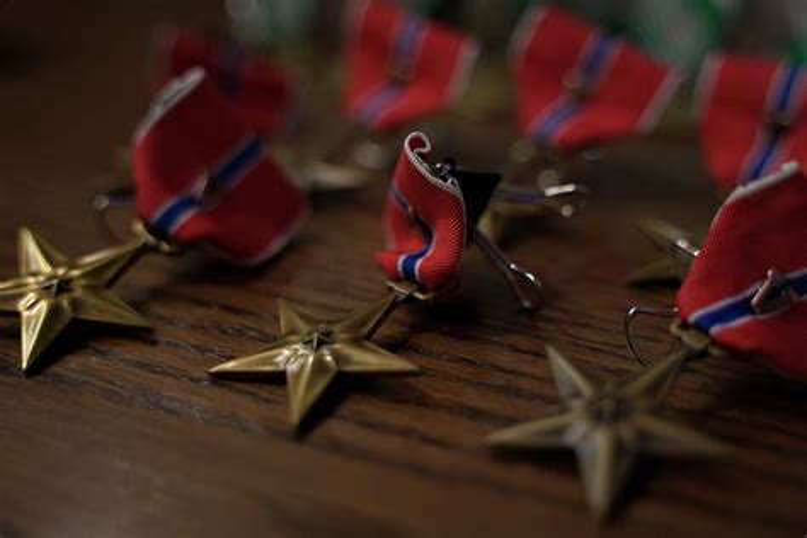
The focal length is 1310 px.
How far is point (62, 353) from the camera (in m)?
0.225
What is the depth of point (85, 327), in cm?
22.9
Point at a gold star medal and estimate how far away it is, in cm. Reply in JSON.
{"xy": [411, 276], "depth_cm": 22.7}
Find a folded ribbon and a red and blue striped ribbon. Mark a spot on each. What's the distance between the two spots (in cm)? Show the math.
Folded ribbon: pixel (211, 176), depth ≈ 25.0 cm
Red and blue striped ribbon: pixel (213, 181), depth ≈ 25.0 cm
Gap in the image plane ≈ 0.1 cm
Depth gap = 25.0 − 25.0 = 0.0 cm
Distance = √(gap in the image plane² + depth gap²) = √(0.1² + 0.0²) = 0.1 cm
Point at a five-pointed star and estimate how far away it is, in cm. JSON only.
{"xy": [608, 426], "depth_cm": 19.7}
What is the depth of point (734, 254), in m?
0.212
